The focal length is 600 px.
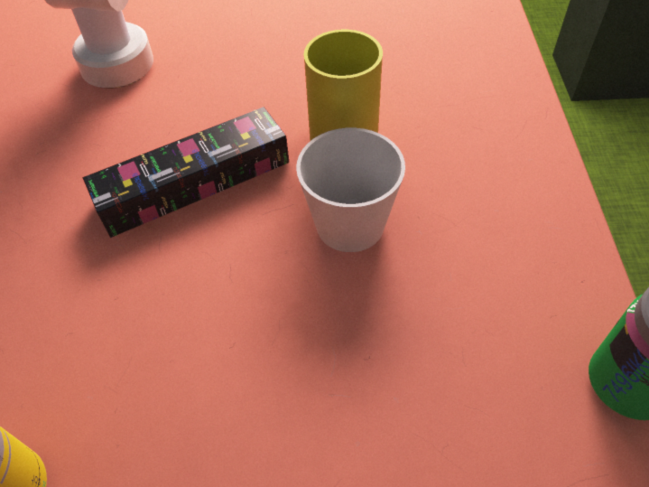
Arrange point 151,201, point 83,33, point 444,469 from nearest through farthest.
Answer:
point 444,469, point 151,201, point 83,33

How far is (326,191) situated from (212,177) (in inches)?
4.19

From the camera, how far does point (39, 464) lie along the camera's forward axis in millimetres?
406

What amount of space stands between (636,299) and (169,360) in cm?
33.8

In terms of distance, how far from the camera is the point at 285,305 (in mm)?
493

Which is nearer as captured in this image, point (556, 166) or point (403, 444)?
point (403, 444)

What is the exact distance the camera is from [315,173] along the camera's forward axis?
20.25 inches

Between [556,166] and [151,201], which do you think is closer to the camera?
[151,201]

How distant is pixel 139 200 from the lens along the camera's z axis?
52.5 cm

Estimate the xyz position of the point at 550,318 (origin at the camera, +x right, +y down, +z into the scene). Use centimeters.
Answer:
(17.9, 6.0, 47.9)

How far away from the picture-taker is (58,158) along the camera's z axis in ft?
1.981

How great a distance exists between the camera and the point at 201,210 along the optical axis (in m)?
0.557

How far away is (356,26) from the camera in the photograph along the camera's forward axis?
0.720 metres

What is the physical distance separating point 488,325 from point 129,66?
1.520ft

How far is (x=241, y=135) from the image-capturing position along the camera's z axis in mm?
562

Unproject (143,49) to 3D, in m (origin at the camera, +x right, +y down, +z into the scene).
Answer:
(-0.200, -0.214, 0.656)

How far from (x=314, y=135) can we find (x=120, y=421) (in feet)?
0.975
